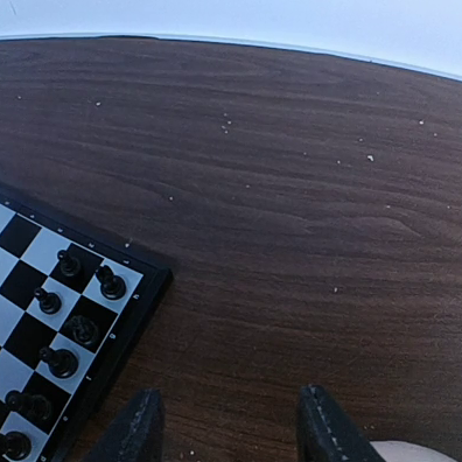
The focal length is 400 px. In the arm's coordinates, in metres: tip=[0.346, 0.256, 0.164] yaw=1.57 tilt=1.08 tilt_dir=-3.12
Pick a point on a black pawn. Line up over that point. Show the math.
Black pawn: pixel (113, 285)
Going straight down, the gripper lands at: (242, 437)
Error right in the picture ~ -0.083 m
Error up in the picture ~ 0.096 m
Picture right, in the arm's axes = (cos(yaw), sin(yaw)) = (cos(1.57), sin(1.57)) = (0.001, 1.000)
Picture up, in the arm's axes = (-sin(yaw), cos(yaw)) = (-1.000, 0.001)
Move = error right * picture right + error up * picture up = -0.083 * (0.001, 1.000) + 0.096 * (-1.000, 0.001) = (-0.096, -0.083) m
Goal = tip + move = (0.346, 0.256) + (-0.096, -0.083) = (0.250, 0.173) m
Length of the move = sqrt((-0.096)**2 + (-0.083)**2) = 0.127 m
Already lined up (within 0.02 m)? 0.127 >= 0.02, so no
